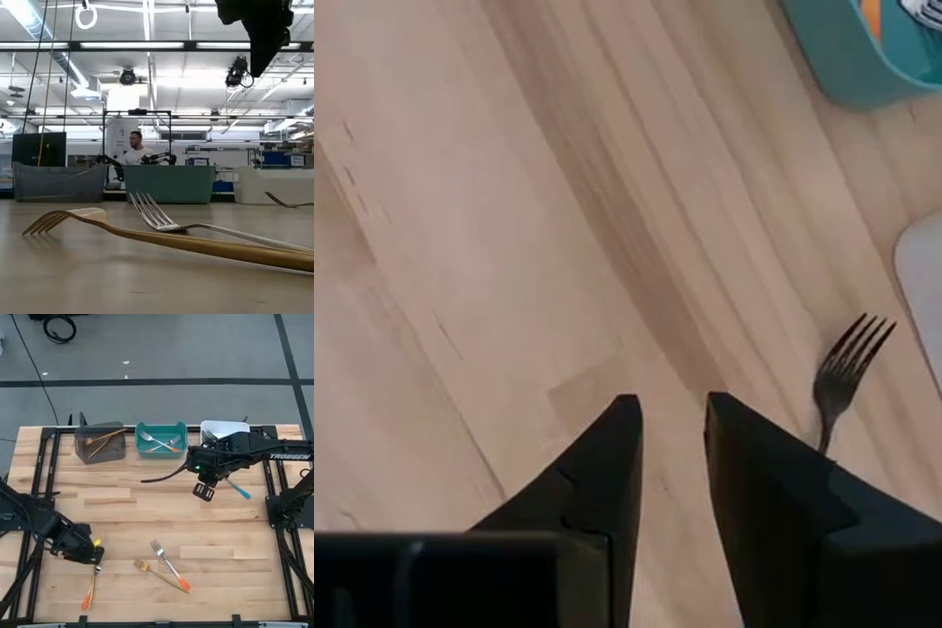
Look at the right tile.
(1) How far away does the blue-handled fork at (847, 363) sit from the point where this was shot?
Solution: 33.2 centimetres
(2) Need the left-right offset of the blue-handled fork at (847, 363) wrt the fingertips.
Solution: 11.9 centimetres right
